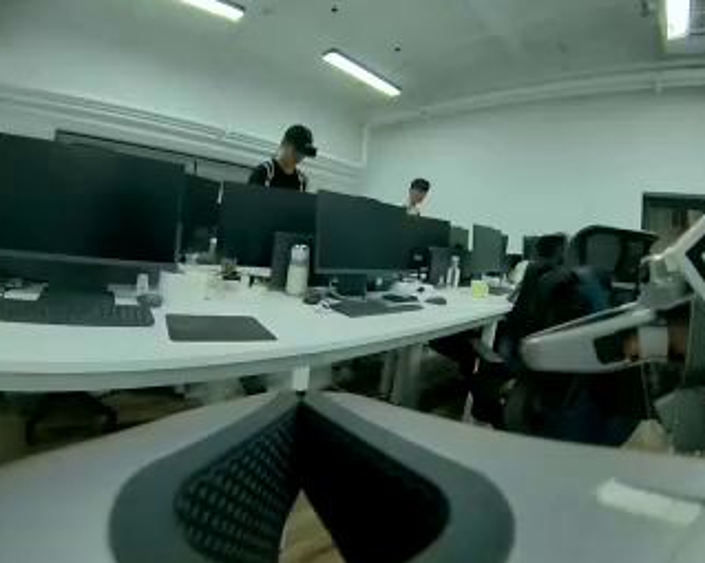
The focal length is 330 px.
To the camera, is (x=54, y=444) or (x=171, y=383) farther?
(x=54, y=444)

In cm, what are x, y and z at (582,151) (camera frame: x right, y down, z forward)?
(254.2, -130.8, 317.2)

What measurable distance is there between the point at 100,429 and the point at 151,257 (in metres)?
1.019

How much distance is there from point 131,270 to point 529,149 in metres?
4.074

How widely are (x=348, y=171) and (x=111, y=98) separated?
10.831 ft

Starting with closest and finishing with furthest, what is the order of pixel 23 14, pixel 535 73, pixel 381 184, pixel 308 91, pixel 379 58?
pixel 23 14 < pixel 535 73 < pixel 379 58 < pixel 308 91 < pixel 381 184

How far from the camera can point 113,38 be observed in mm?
2446

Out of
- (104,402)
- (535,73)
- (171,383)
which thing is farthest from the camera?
(535,73)

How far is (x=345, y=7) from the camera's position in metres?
2.797

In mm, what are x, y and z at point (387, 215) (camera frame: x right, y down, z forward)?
(162, -293, 1474)

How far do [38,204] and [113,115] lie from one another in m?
3.081

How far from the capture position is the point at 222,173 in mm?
3792

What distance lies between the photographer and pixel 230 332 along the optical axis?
31.12 inches

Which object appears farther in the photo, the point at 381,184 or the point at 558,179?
the point at 381,184

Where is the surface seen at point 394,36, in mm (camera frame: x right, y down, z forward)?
(585, -2807, 3265)

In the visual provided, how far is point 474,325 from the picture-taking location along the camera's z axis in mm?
1433

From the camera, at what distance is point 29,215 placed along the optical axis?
0.598 m

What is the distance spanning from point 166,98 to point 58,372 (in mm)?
3735

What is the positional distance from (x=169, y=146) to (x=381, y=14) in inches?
111.18

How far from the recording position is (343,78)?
424.4 cm

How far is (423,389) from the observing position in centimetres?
243.4

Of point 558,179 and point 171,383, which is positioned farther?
point 558,179

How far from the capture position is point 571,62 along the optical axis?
3.007m
